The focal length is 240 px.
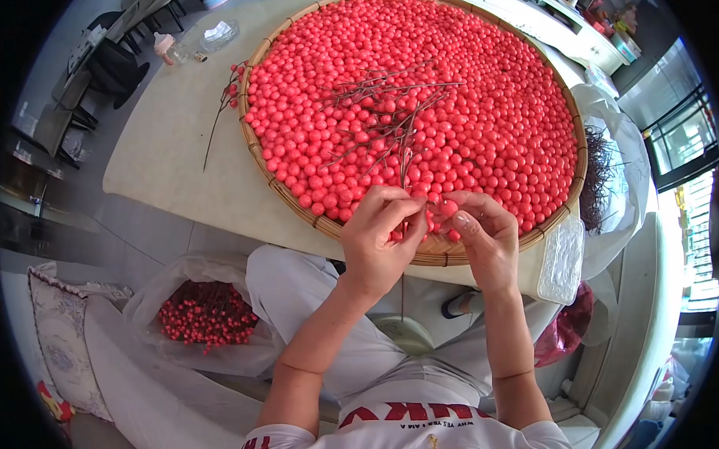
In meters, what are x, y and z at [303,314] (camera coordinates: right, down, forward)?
(-0.090, 0.144, 0.358)

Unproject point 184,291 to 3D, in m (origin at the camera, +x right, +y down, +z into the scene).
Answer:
(-0.626, 0.238, 0.659)

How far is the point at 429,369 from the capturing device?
0.41 meters

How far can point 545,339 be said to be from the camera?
533 millimetres

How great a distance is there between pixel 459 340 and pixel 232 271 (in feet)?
2.07

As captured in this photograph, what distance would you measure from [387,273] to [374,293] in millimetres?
26

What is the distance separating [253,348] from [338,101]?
0.69 metres

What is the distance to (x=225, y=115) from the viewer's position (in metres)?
0.39

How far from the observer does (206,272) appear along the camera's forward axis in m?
0.56

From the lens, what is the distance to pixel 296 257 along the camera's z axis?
0.37 m

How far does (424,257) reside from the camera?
0.932 feet

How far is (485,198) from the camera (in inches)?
8.21

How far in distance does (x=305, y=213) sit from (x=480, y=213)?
205 mm

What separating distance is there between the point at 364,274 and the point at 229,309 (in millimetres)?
665

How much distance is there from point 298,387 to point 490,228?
11.89 inches

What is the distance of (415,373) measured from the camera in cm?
38.9

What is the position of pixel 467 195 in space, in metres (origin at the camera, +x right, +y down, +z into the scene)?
(0.102, -0.027, 0.209)

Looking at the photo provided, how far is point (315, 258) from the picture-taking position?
0.39 m
